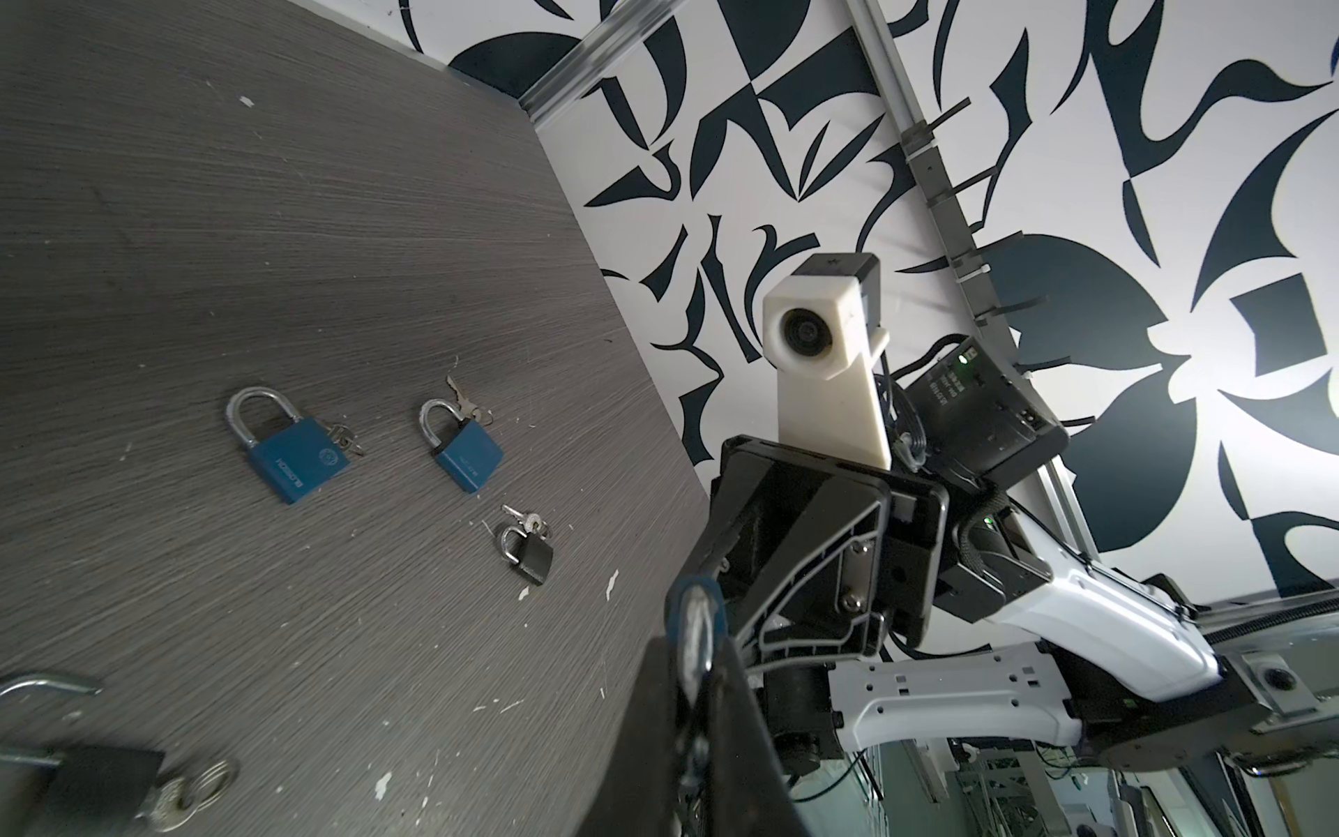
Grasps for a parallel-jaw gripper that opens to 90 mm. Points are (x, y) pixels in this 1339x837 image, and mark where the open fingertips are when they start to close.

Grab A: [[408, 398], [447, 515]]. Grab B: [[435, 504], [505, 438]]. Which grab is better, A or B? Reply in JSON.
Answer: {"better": "B", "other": "slips"}

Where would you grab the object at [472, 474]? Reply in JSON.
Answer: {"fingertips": [[431, 394], [475, 502]]}

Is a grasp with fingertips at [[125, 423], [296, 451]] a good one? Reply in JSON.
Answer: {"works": false, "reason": "finger_hits_object"}

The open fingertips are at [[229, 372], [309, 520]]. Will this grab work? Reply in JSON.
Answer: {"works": true}

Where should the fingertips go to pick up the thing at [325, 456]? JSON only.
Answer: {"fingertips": [[222, 472], [324, 417]]}

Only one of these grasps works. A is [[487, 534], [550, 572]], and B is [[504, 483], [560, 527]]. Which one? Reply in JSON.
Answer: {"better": "A", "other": "misses"}

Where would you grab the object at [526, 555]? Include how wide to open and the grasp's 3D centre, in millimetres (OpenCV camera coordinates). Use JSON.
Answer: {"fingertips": [[509, 585], [531, 518]], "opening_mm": 59, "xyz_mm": [-136, 116, 387]}

